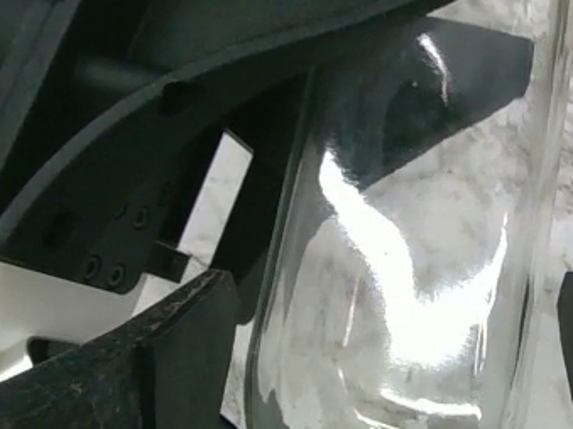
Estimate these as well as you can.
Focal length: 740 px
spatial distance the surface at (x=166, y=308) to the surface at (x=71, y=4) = 6.1 cm.
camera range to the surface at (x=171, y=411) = 11.5 cm.
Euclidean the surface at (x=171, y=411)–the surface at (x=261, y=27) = 7.5 cm.
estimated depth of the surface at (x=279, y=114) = 21.0 cm.
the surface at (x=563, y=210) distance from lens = 39.5 cm.
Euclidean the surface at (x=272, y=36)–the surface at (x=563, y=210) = 30.1 cm.
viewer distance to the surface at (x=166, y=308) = 12.6 cm.
